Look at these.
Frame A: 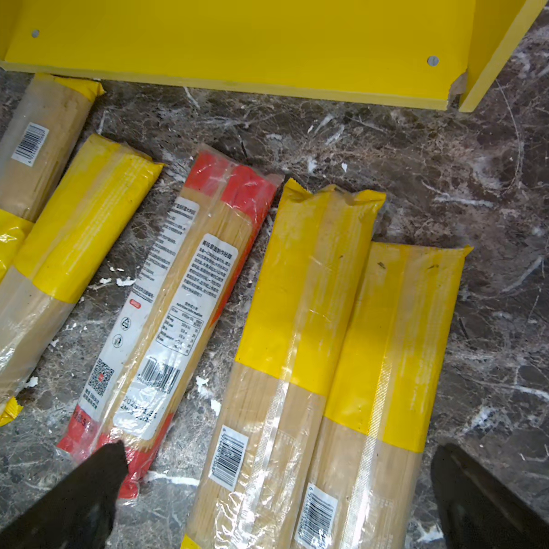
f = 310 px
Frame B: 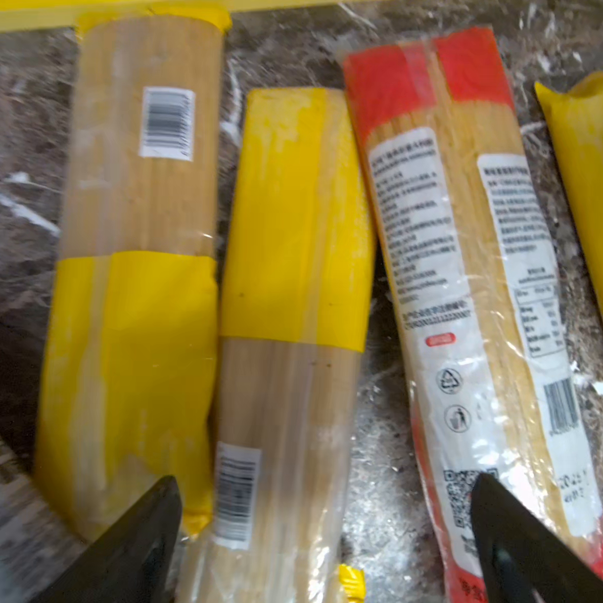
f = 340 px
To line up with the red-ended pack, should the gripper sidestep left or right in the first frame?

Left

